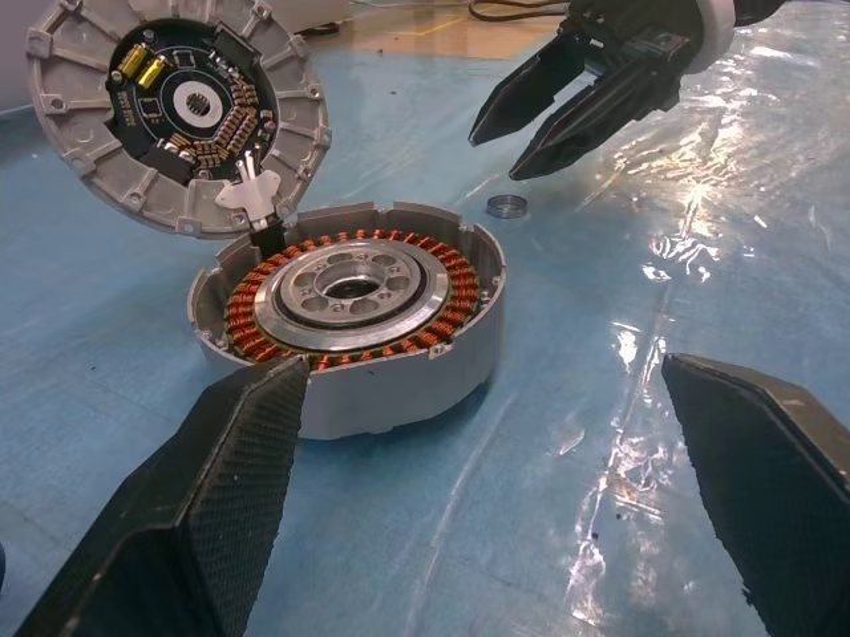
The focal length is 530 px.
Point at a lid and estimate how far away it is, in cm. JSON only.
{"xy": [164, 96], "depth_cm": 15.2}
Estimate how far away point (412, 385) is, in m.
0.135
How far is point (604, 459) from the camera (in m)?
0.144
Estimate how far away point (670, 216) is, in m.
0.252
